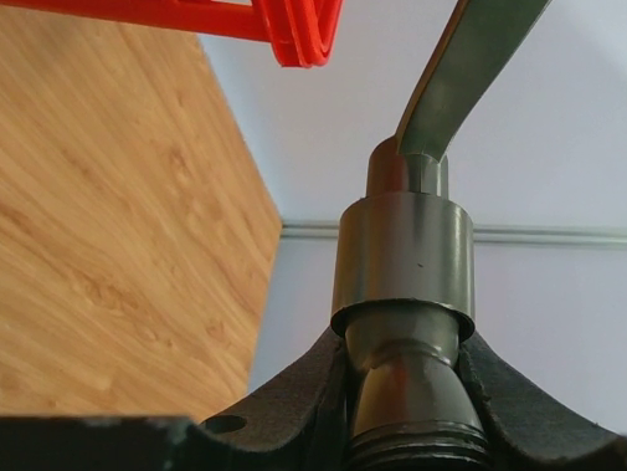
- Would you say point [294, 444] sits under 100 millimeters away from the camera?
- Yes.
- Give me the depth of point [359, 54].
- 698 millimeters.
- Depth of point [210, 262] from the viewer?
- 739 millimeters.
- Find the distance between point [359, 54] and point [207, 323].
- 401 millimeters.
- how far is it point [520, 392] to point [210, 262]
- 675 millimeters.
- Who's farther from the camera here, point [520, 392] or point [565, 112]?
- Point [565, 112].
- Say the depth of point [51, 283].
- 462 millimeters.
